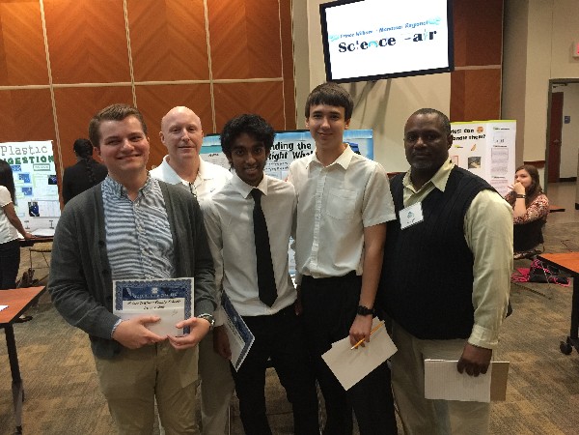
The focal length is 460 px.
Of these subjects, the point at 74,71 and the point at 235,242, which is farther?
the point at 74,71

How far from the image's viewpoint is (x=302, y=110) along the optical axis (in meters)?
7.02

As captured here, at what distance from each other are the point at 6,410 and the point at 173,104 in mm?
5183

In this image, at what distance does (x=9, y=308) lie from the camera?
8.28 ft

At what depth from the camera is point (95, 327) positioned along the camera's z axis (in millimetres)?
1483

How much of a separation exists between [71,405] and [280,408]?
1321mm

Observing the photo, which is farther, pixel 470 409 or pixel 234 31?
pixel 234 31

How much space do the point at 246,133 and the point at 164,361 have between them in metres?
0.88

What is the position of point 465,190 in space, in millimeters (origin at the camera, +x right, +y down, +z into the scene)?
(635, -96, 1653)

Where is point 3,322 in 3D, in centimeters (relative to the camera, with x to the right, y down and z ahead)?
(-146, 53, 234)

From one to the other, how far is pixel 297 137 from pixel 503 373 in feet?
7.10

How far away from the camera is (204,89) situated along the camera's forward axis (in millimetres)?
7141

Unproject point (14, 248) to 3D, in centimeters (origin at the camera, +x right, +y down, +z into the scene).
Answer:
(-264, 30, 441)

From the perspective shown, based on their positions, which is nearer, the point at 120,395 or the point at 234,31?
the point at 120,395

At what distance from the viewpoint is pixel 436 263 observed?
5.60ft

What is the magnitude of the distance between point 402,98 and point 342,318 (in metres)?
3.33

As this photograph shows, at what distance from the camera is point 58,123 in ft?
22.7

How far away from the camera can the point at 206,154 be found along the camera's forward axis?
3.47 meters

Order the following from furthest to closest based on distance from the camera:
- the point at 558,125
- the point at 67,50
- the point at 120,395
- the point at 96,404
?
the point at 558,125 → the point at 67,50 → the point at 96,404 → the point at 120,395

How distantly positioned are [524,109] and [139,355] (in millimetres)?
7501

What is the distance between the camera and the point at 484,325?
1.63 metres

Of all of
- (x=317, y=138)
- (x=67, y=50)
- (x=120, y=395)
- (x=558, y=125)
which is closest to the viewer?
(x=120, y=395)

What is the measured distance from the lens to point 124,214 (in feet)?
5.05
